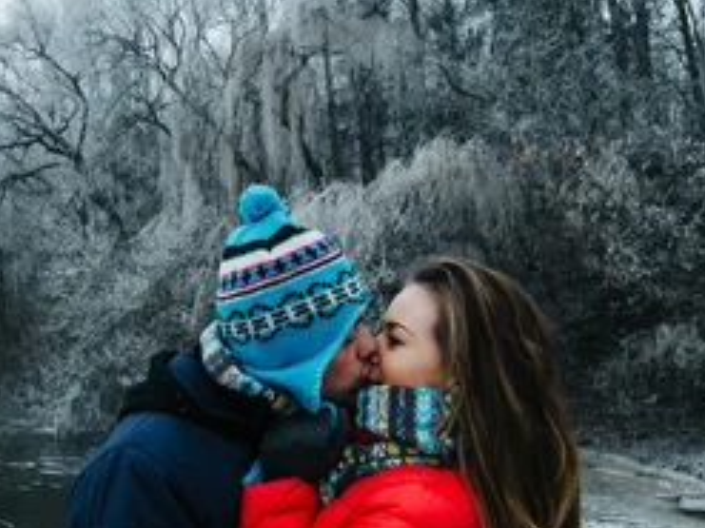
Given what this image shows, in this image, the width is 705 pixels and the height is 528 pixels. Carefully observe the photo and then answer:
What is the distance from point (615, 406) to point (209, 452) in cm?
1259

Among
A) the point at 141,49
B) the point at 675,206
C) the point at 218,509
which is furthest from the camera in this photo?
the point at 141,49

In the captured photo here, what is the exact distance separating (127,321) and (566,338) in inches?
305

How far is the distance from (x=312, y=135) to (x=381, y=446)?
13356 millimetres

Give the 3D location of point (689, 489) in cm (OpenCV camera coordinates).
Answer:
(372, 262, 1012)

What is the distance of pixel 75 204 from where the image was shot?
20.8 meters

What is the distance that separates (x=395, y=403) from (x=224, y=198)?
13.5 m

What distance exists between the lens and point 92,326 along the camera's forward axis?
15.0 metres

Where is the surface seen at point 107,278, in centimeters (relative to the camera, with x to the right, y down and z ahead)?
(-510, 29, 1559)

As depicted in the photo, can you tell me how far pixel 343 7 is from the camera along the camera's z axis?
15.2 m

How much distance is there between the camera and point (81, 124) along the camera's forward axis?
21.5 metres

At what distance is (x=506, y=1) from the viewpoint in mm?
16475

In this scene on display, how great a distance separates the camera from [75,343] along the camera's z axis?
1587cm

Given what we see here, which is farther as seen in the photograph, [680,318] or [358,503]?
[680,318]

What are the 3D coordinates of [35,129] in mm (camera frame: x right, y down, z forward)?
(-9044, -3884, 21144)

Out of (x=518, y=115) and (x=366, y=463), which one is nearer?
(x=366, y=463)

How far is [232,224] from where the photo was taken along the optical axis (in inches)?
566

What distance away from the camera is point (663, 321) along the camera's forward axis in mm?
13113

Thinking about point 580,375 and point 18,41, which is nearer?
point 580,375

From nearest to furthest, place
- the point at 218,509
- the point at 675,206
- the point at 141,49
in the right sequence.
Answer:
the point at 218,509
the point at 675,206
the point at 141,49

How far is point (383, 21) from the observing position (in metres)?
15.1

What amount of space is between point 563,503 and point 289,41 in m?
13.9

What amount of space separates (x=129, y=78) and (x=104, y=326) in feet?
30.1
